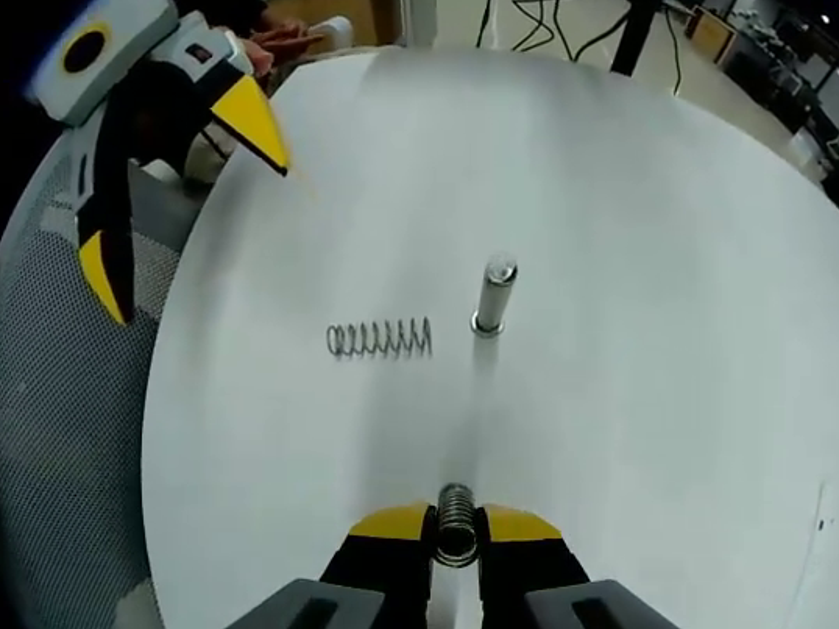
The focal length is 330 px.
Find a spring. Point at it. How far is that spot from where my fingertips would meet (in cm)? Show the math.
Where the fingertips would meet: at (458, 514), depth ~ 12.5 cm
Spring: at (385, 337), depth ~ 16.7 cm
Ahead = object depth - fingertip depth = 16.7 - 12.5 = 4.2 cm
Right of the fingertips ~ -3.6 cm
Down from the fingertips ~ -7.5 cm
Straight-line distance = sqrt(ahead**2 + right**2 + down**2) = sqrt(4.2**2 + (-3.6)**2 + (-7.5)**2) = 9.3 cm
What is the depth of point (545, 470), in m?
0.15
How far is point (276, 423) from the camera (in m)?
0.16
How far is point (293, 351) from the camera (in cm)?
16.7
